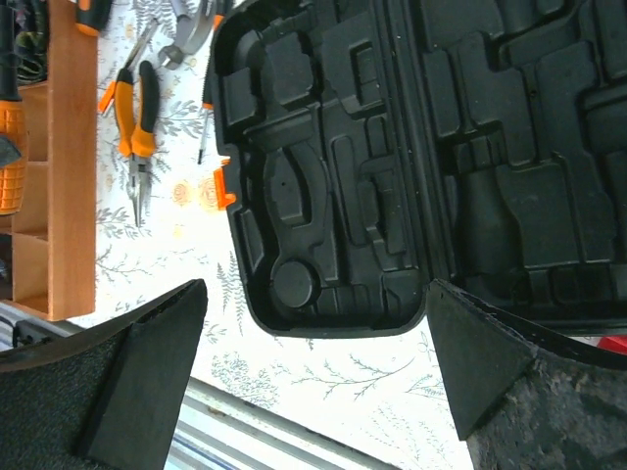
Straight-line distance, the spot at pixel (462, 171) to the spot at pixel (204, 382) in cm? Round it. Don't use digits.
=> Thirty centimetres
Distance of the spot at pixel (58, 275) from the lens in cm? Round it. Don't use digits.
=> Forty-two centimetres
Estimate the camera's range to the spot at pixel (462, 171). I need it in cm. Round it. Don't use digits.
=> Twenty-four centimetres
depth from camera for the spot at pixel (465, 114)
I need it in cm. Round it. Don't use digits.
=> Twenty-two centimetres
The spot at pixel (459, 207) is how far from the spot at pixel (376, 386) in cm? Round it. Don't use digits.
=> Fifteen centimetres
